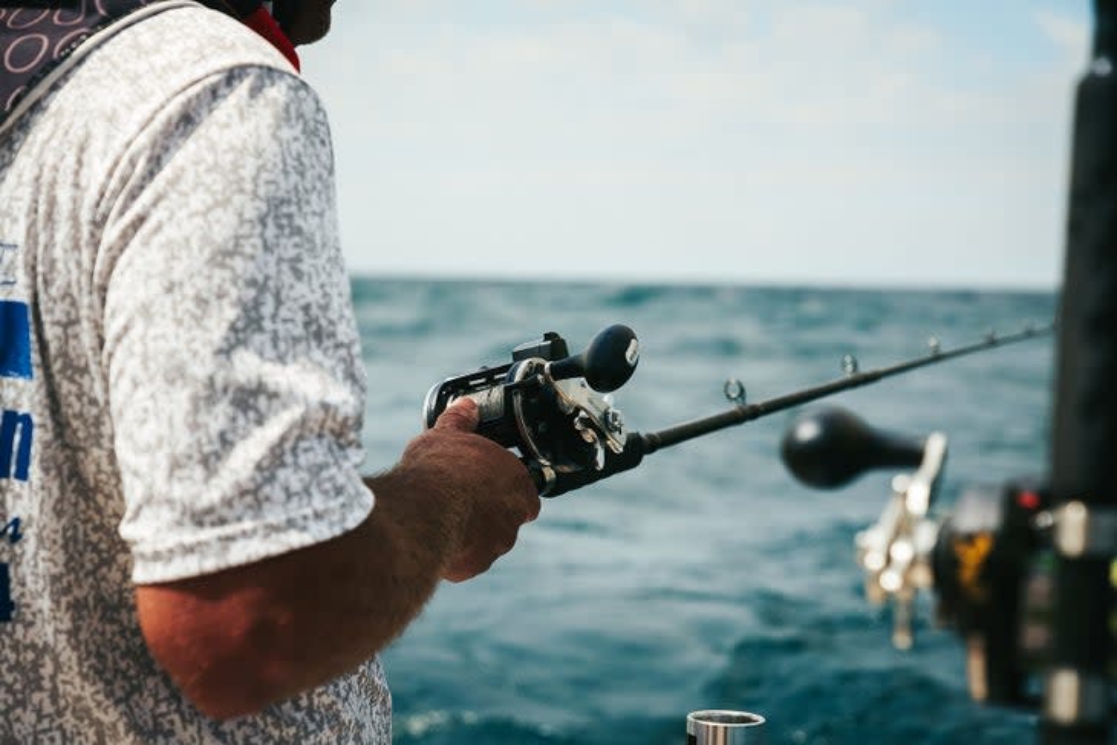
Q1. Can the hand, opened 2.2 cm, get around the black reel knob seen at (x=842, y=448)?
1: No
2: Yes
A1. 1

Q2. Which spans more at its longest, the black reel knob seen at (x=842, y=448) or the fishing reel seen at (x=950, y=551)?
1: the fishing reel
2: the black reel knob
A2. 1

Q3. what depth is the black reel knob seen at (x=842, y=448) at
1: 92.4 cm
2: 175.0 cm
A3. 1

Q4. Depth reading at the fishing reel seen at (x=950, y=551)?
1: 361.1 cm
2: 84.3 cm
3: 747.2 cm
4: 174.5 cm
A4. 2

